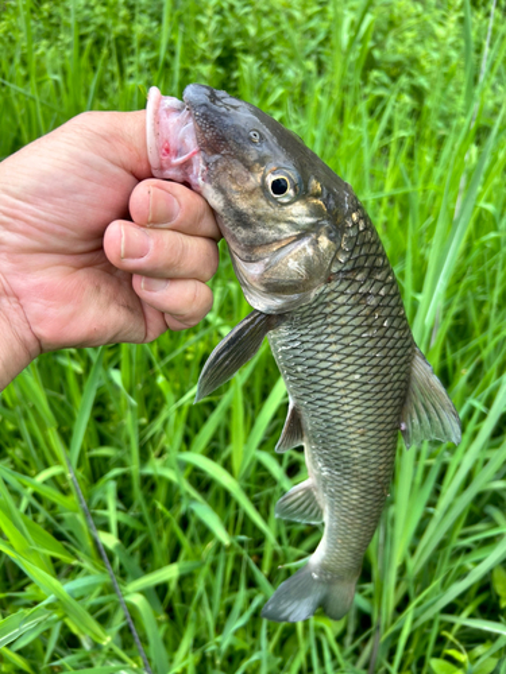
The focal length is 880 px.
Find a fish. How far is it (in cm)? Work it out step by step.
Pixel: (309, 326)
Edge pixels: (224, 92), (346, 614)
Span in pixels = sqrt((346 - 224)^2 + (614 - 92)^2) = 536 px
Real span ≈ 26.5 cm
Depth = focal length * real span / span in pixels = 880 * 26.5 / 536 = 43.5 cm
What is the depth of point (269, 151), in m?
0.408
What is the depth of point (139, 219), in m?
0.434
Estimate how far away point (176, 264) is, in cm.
45.2
